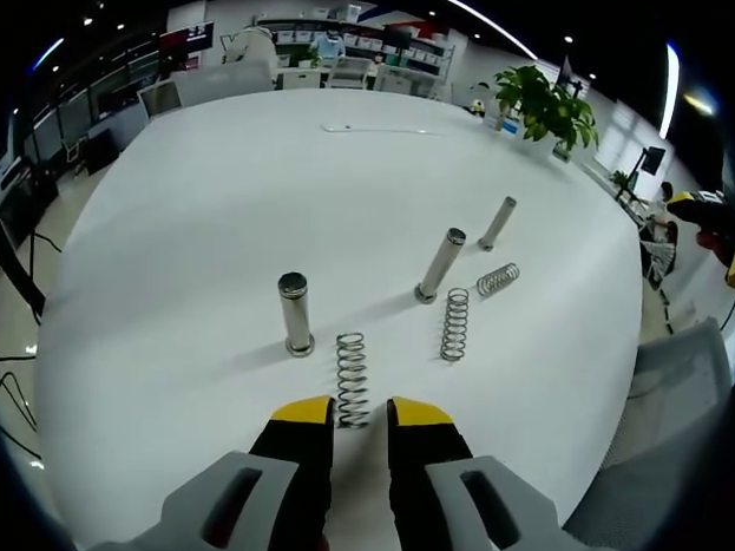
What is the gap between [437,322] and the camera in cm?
16.4

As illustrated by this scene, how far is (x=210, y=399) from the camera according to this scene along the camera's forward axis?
10.6cm

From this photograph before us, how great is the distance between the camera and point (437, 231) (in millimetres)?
233

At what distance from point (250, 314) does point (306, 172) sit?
0.625ft

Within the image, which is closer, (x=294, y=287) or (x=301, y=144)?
(x=294, y=287)

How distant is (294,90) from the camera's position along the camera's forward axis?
0.723m

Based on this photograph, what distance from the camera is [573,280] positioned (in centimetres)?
23.4

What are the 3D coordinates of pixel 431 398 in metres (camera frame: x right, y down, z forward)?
(0.037, 0.071, 0.129)

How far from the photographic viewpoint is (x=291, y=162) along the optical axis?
0.285 m

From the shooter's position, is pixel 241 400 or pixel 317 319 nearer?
pixel 241 400

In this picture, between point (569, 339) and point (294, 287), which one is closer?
point (294, 287)

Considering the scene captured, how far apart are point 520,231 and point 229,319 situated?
32.3 centimetres

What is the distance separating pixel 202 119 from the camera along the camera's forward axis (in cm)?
43.0

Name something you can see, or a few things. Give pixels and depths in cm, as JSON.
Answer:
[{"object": "adjacent pin", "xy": [296, 312], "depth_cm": 10.1}]

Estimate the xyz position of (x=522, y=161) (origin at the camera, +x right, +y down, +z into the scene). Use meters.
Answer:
(0.441, -0.332, 0.560)

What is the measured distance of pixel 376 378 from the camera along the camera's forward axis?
133 millimetres

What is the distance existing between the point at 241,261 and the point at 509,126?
1.393m

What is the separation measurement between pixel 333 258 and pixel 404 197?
0.409 ft
